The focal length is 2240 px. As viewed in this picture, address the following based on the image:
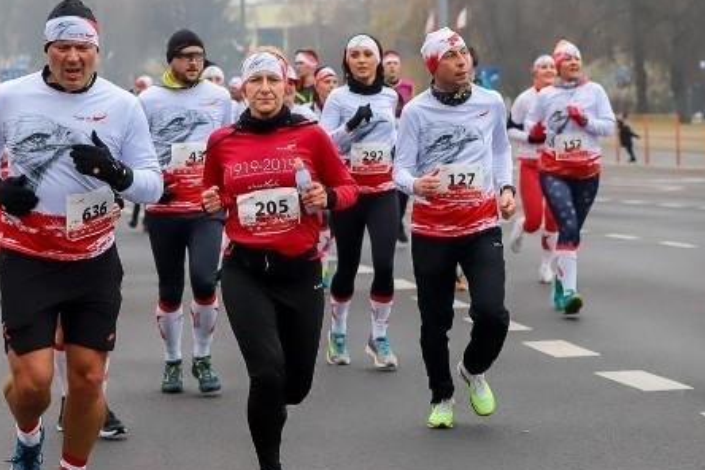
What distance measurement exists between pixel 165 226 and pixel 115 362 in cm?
176

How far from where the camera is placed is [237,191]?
914 cm

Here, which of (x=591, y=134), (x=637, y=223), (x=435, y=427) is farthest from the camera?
(x=637, y=223)

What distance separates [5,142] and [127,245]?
18403 mm

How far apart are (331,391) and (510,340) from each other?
2.71m

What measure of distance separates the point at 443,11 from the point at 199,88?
39.9 meters

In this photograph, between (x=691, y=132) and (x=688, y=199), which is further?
(x=691, y=132)

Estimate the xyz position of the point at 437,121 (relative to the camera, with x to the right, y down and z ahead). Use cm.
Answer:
(43, -57, 1125)

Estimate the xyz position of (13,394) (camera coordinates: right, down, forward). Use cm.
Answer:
(-126, 59, 834)

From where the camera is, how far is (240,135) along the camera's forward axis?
30.1 feet

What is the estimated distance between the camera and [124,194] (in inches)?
329

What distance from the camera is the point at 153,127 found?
41.4 feet

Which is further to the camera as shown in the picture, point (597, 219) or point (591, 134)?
point (597, 219)

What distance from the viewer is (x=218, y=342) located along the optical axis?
14878 mm

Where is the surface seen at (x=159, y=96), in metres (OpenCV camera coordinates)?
(-1.09, -0.78, 12.59)

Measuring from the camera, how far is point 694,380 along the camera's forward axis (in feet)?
41.1

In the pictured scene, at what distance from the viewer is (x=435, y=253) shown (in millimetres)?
10985

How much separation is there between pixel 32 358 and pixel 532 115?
399 inches

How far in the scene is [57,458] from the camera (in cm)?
985

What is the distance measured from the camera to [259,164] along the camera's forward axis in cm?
913

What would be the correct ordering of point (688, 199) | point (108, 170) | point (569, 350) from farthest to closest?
point (688, 199) > point (569, 350) > point (108, 170)

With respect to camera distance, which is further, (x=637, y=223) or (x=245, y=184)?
(x=637, y=223)

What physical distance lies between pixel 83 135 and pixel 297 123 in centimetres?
118
